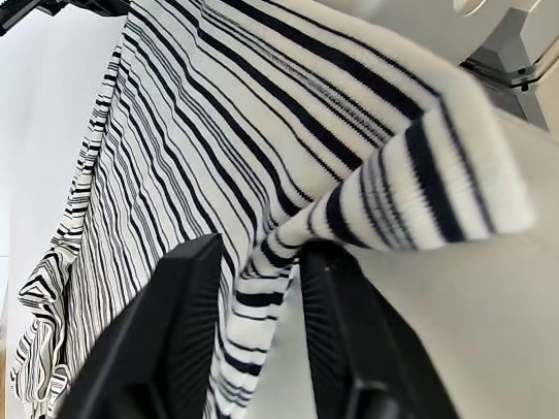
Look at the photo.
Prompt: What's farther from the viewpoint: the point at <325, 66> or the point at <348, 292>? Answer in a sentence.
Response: The point at <325, 66> is farther.

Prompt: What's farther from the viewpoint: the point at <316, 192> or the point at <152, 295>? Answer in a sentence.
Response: The point at <316, 192> is farther.

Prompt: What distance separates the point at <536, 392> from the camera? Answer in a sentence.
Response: It's roughly 7.6 cm from the lens.

